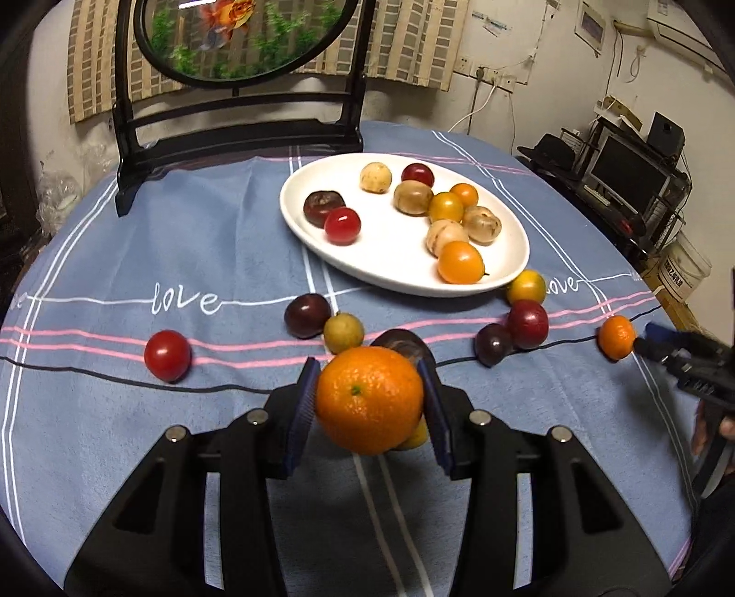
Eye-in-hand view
1. Quick one: depth of pixel (199, 143)?
A) 30.7 centimeters
B) 65.0 centimeters
A
2. Give the depth of pixel (157, 154) relative to the camera.
A) 41.7 centimeters
B) 28.6 centimeters
C) 60.7 centimeters
B
3. Can you tell how far pixel (219, 101) is from the camera?
A) 27.4 centimeters
B) 12.8 centimeters
A
4. Which of pixel (147, 387) and pixel (444, 250) is at the greater distance from the camera?
A) pixel (147, 387)
B) pixel (444, 250)
B
5. What's the 3D distance pixel (564, 385) to pixel (147, 387)?
A) 62.9 centimeters
B) 30.4 centimeters
B
6. What's the depth to pixel (564, 385)?
A) 17.9 centimeters
B) 33.7 centimeters
A
